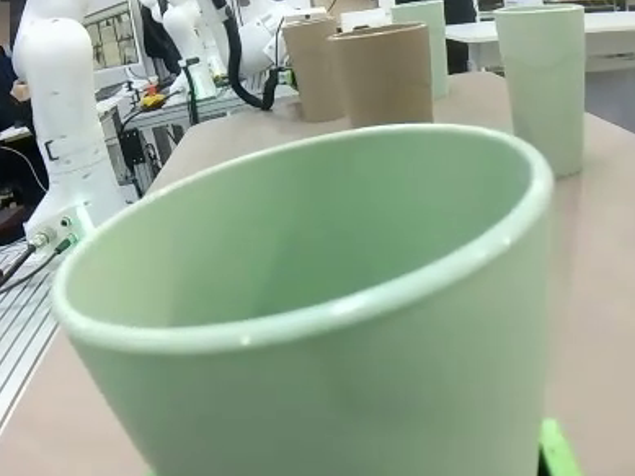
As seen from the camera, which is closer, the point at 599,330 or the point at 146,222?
the point at 146,222

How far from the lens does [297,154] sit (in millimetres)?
121

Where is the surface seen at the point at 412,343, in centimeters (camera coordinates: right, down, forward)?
(1.0, 1.1, 6.0)

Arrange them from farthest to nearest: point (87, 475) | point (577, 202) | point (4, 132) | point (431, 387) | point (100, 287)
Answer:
point (4, 132), point (577, 202), point (87, 475), point (100, 287), point (431, 387)

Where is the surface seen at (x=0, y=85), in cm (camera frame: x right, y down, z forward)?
(-150.5, -73.0, 251.1)

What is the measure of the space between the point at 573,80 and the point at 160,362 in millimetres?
511

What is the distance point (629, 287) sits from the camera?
12.64 inches

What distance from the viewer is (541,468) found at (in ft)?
0.35

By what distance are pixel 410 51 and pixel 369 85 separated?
0.145 ft

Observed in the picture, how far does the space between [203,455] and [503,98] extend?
2.436ft

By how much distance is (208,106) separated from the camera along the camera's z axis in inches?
85.75

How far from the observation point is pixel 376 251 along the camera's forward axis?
0.13 metres

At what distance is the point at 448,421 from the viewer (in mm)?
67

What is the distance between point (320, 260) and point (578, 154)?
0.46 m

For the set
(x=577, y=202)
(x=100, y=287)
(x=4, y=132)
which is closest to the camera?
(x=100, y=287)

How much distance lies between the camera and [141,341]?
0.06 m

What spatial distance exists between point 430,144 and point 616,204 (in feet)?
1.25

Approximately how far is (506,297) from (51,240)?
3.231ft

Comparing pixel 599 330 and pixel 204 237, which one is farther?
pixel 599 330

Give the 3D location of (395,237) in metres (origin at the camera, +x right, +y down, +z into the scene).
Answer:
(0.016, 0.000, 0.124)

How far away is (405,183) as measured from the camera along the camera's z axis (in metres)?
0.12

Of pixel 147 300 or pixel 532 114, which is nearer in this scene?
pixel 147 300

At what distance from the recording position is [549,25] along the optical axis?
18.36 inches
